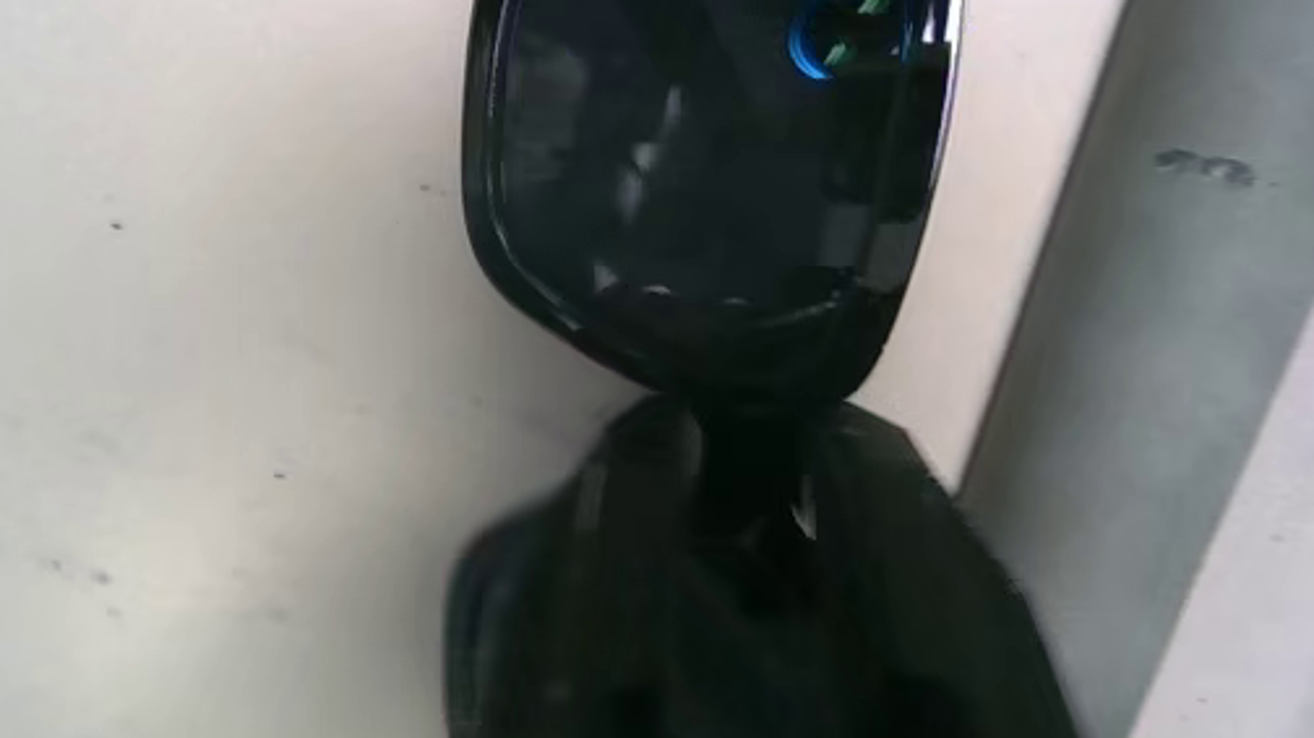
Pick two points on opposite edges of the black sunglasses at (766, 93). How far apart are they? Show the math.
Real size ≈ 5.2 cm
Edges: (466, 67), (947, 109)
Apparent size = √((947 - 466)² + (109 - 67)²) = 483 px
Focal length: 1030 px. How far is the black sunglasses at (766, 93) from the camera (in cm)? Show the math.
Depth = focal length · real size / apparent size = 1030 · 5.2 / 483 = 11.1 cm
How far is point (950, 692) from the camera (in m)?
0.076
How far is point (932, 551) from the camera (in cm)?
9.2
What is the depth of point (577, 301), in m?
0.117
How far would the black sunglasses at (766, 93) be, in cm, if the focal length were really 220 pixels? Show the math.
Depth = focal length · real size / apparent size = 220 · 5.2 / 483 = 2.4 cm
